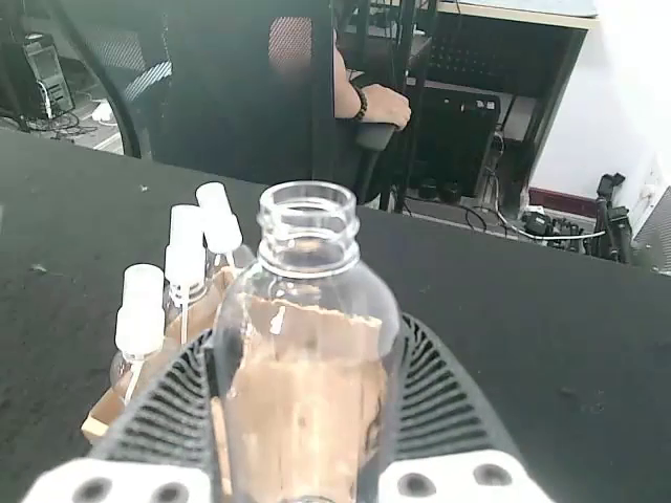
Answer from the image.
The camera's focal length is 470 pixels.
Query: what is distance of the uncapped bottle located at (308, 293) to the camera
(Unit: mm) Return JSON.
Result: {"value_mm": 105}
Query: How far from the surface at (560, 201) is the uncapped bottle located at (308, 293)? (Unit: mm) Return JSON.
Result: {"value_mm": 1714}
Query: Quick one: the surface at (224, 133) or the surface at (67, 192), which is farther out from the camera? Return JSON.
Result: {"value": "surface at (224, 133)"}
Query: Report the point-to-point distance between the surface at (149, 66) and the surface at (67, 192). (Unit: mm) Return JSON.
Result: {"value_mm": 308}
